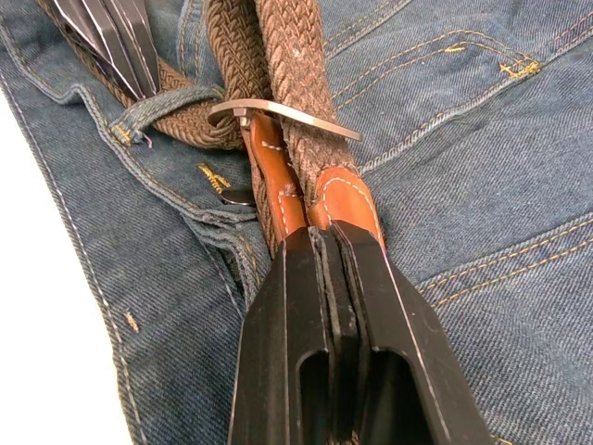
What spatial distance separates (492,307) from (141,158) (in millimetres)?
139

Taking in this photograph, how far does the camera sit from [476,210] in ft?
0.431

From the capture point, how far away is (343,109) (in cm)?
16.2

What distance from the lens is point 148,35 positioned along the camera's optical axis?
16.4 cm

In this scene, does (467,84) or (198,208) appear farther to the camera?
(467,84)

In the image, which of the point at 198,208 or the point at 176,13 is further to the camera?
the point at 176,13

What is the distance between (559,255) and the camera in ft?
0.406

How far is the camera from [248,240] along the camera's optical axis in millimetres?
112

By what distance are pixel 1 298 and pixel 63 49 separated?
129mm

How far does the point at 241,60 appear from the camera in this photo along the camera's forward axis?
0.417 feet

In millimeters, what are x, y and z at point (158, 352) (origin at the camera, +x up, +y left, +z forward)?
(-40, 41, 108)

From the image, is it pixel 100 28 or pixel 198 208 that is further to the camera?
pixel 100 28

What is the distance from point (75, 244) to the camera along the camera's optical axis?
138 mm

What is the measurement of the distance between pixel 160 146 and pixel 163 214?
1.28 inches

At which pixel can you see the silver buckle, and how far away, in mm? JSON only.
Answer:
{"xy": [279, 111], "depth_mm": 103}

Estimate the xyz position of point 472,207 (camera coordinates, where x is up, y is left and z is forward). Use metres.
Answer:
(0.005, -0.064, 0.132)

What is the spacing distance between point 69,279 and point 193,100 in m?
0.087

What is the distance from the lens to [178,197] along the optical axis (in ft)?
0.437
